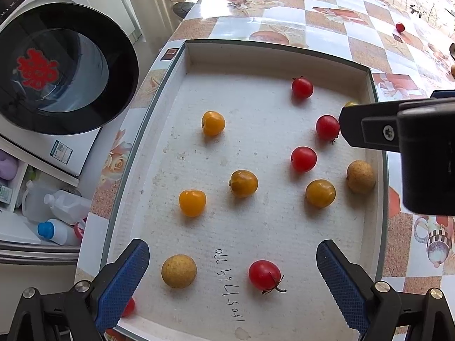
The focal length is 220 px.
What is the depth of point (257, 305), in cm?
15.0
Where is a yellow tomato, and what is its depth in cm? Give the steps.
Location: (194, 199)
Opposite edges: (192, 189), (192, 217)
Size in the image = 217 - 189 = 28 px
Real size: about 2.1 cm
Distance = focal length * real size / size in the image = 220 * 2.1 / 28 = 16.5 cm
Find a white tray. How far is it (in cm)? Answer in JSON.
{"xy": [287, 333], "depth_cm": 14.1}
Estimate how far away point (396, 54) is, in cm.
22.5
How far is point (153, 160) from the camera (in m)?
0.197
